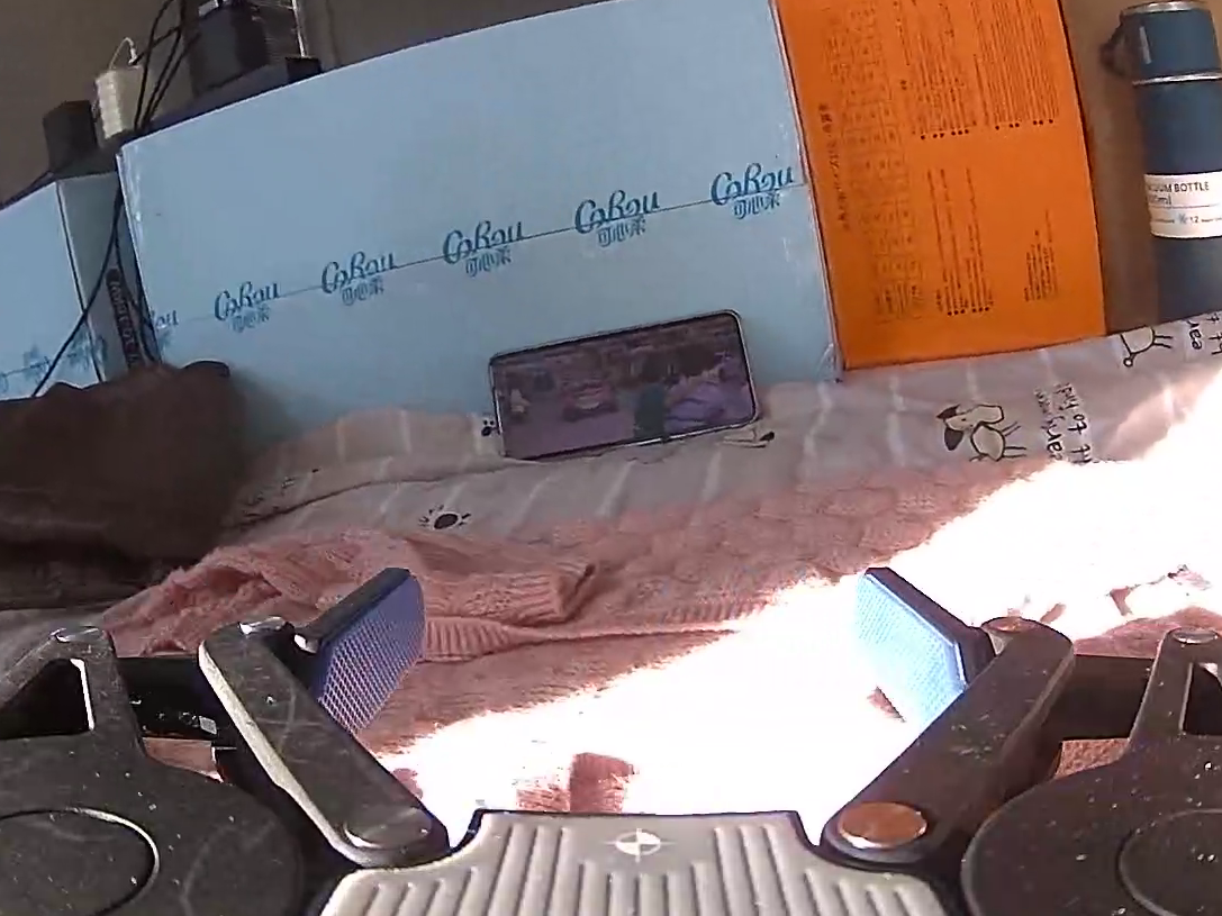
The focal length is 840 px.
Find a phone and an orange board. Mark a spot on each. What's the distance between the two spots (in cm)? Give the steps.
Phone: pixel (669, 380), depth ≈ 52.4 cm
Orange board: pixel (931, 71), depth ≈ 52.1 cm
Gap in the image plane ≈ 27.8 cm
Depth gap = 52.4 − 52.1 = 0.3 cm
Total distance = √(gap in the image plane² + depth gap²) = √(27.8² + 0.3²) = 27.8 cm
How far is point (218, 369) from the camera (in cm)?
53.2
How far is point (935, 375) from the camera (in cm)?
49.2
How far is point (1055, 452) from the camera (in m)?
0.34
